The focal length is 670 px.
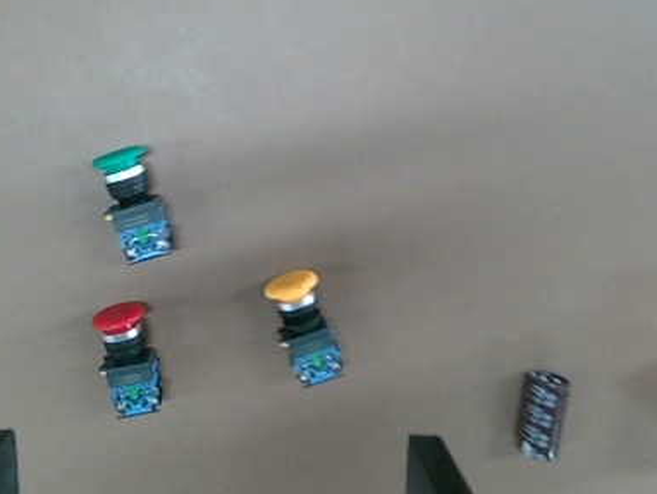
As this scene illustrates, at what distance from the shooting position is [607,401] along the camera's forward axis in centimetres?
56.3

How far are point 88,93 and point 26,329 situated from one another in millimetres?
184

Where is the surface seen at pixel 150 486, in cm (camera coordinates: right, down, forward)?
(-14.2, 19.1, 52.9)

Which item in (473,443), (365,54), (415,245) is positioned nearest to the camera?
(365,54)

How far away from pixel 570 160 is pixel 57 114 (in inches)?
14.90

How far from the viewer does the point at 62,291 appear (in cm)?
48.5

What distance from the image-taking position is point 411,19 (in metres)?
0.474

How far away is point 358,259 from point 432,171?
0.280 feet

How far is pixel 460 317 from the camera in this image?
1.739 feet

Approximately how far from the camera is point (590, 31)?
493 mm

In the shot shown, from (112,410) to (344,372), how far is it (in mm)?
183

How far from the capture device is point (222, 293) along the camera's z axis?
50.2 cm

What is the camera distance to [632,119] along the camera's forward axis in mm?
512

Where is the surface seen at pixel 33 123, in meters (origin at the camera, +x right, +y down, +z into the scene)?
(-0.211, -0.089, 0.455)

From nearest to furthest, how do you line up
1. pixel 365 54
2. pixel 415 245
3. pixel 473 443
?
1. pixel 365 54
2. pixel 415 245
3. pixel 473 443

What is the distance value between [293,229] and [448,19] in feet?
0.616

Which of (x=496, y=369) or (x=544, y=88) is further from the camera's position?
(x=496, y=369)

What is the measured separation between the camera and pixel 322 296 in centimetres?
51.2

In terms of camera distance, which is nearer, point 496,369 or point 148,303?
point 148,303

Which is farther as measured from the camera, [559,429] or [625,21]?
[559,429]

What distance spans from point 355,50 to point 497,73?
0.348ft

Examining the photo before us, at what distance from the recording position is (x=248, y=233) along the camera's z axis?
49.3cm

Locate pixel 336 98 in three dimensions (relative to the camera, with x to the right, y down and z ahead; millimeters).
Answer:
(5, -107, 479)
